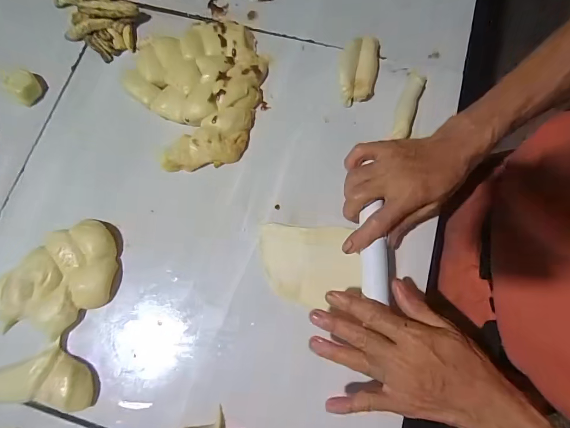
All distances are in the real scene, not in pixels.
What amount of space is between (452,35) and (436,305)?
462mm

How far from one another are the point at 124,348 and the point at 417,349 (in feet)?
0.958

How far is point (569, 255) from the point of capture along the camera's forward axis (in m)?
0.261

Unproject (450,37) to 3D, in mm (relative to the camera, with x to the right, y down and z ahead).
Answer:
(287, -306, 568)

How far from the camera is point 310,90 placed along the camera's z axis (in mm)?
427

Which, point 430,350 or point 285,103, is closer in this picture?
point 430,350

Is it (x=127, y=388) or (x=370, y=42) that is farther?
(x=370, y=42)

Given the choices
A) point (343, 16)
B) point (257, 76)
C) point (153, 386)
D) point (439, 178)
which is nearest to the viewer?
point (439, 178)

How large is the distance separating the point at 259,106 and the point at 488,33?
0.470m

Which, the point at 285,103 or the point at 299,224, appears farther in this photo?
the point at 285,103

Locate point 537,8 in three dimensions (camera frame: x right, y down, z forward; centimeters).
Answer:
(42.3, -34.4, 55.2)

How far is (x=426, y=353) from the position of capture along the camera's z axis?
0.902ft

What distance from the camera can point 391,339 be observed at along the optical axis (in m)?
0.284

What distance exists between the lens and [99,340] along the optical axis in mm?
351

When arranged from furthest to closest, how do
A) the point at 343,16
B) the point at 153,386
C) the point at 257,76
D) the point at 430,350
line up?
the point at 343,16, the point at 257,76, the point at 153,386, the point at 430,350

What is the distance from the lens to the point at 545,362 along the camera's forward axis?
0.855ft

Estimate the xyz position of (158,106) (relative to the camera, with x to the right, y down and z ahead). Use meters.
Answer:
(-0.156, -0.133, 0.406)

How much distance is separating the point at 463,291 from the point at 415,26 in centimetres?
44.6

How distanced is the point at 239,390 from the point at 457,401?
8.71 inches

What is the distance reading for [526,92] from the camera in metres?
0.311

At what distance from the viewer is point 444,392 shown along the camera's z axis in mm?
269

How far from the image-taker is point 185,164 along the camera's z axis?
38.8cm

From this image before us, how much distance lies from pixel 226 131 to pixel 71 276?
0.230 metres
